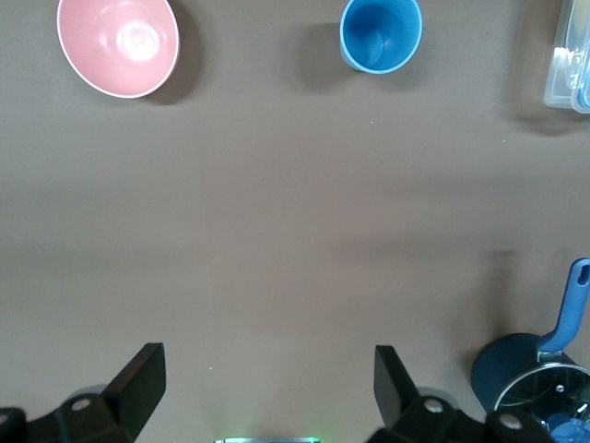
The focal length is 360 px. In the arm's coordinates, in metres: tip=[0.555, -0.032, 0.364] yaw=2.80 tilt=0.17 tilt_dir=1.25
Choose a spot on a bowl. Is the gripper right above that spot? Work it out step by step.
Bowl: pixel (120, 43)
Going straight down, the gripper lands at: (286, 193)
Offset right in the image ≈ -0.203 m
Offset up in the image ≈ 0.196 m
Image right, in the arm's axes = (cos(yaw), sin(yaw)) = (cos(2.80), sin(2.80)) = (-0.942, 0.335)
Image up, in the arm's axes = (-sin(yaw), cos(yaw)) = (-0.335, -0.942)
Move = offset right · image right + offset up · image up = -0.203 · (-0.942, 0.335) + 0.196 · (-0.335, -0.942) = (0.126, -0.253) m
Target = tip + move = (0.555, -0.032) + (0.126, -0.253) = (0.681, -0.285) m
Distance to move = √(0.126² + (-0.253)²) = 0.283 m
Lined up (within 0.02 m)? 0.283 ≥ 0.02, so no
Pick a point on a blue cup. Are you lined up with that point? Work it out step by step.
Blue cup: pixel (380, 29)
Going straight down, the gripper lands at: (286, 193)
Offset right in the image ≈ 0.122 m
Offset up in the image ≈ 0.210 m
Image right, in the arm's axes = (cos(yaw), sin(yaw)) = (cos(2.80), sin(2.80)) = (-0.942, 0.335)
Image up, in the arm's axes = (-sin(yaw), cos(yaw)) = (-0.335, -0.942)
Move = offset right · image right + offset up · image up = 0.122 · (-0.942, 0.335) + 0.210 · (-0.335, -0.942) = (-0.185, -0.157) m
Target = tip + move = (0.555, -0.032) + (-0.185, -0.157) = (0.370, -0.189) m
Distance to move = √((-0.185)² + (-0.157)²) = 0.243 m
Lined up (within 0.02 m)? 0.243 ≥ 0.02, so no
